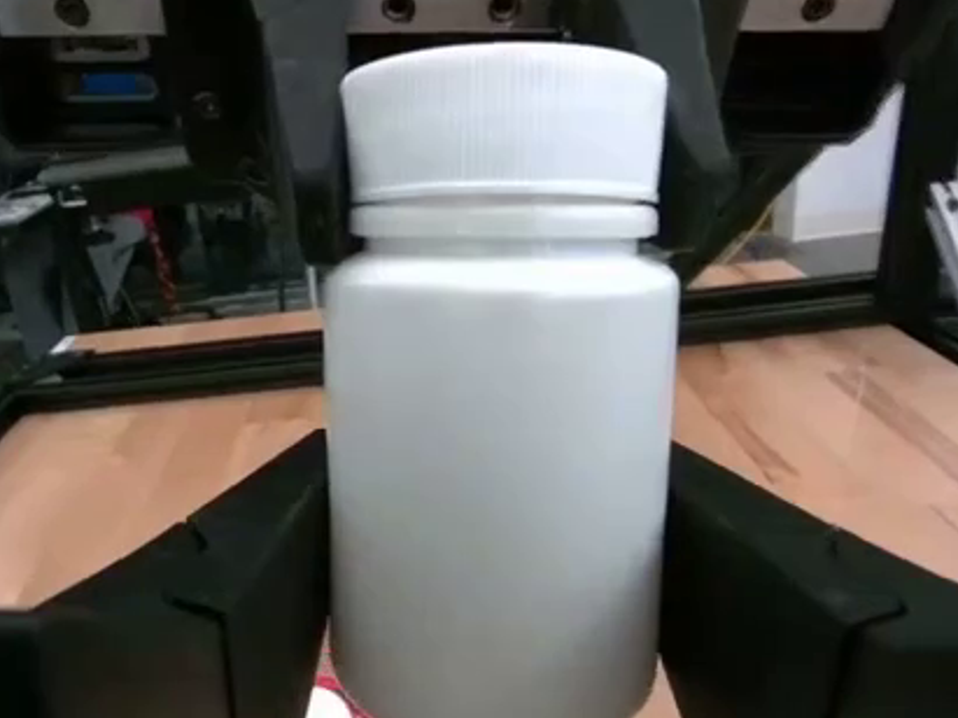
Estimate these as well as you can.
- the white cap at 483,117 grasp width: 0.015 metres
